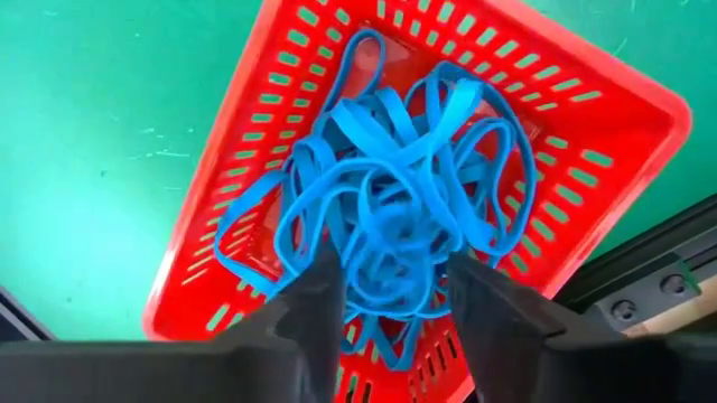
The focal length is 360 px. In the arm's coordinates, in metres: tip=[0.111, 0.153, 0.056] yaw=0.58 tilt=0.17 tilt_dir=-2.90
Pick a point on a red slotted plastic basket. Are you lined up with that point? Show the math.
Red slotted plastic basket: pixel (280, 77)
Spot straight below the gripper: (401, 246)
Gap right in the image ≈ -0.038 m
Gap up in the image ≈ 0.054 m
Image right, in the arm's axes = (cos(yaw), sin(yaw)) = (cos(0.58), sin(0.58)) = (0.836, 0.548)
Image up, in the arm's axes = (-sin(yaw), cos(yaw)) = (-0.548, 0.836)
Move = gap right × image right + gap up × image up = -0.038 × (0.836, 0.548) + 0.054 × (-0.548, 0.836) = (-0.061, 0.024) m
Goal = tip + move = (0.111, 0.153) + (-0.061, 0.024) = (0.050, 0.177) m
Length of the move = √((-0.061)² + 0.024²) = 0.066 m
Lined up (within 0.02 m)? 0.066 ≥ 0.02, so no
